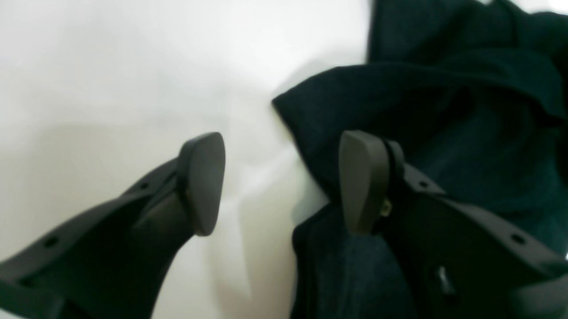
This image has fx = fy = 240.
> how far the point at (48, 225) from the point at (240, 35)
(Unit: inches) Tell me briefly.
Taking depth into account, the point at (48, 225) and the point at (240, 35) are 5.3 in apart.
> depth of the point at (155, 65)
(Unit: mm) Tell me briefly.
The z-distance from the camera to the point at (155, 65) is 123 mm.
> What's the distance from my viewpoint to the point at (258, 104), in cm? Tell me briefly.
The estimated depth of the point at (258, 104) from the camera is 14.0 cm.
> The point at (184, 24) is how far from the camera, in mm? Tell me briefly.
The point at (184, 24) has a depth from the camera of 127 mm.
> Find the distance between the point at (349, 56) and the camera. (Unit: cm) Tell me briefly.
The depth of the point at (349, 56) is 15.5 cm.
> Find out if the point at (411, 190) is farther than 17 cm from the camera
no
